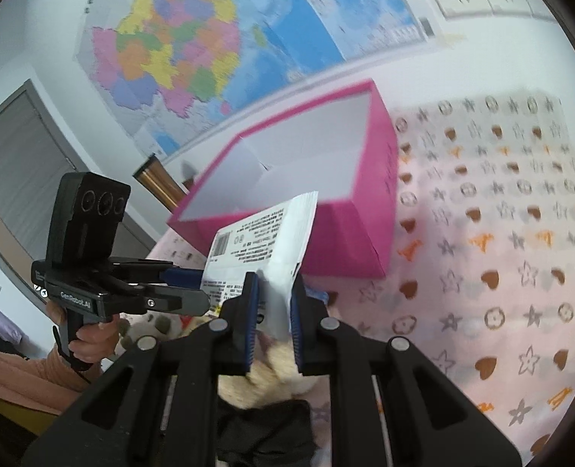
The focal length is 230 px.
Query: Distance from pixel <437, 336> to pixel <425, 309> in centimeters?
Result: 2.7 centimetres
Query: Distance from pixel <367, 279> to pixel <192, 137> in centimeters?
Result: 56.1 centimetres
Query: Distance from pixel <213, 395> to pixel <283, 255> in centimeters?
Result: 7.9 centimetres
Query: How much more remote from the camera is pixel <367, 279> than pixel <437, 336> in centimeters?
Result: 7.5 centimetres
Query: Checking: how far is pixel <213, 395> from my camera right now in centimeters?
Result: 5.3 centimetres
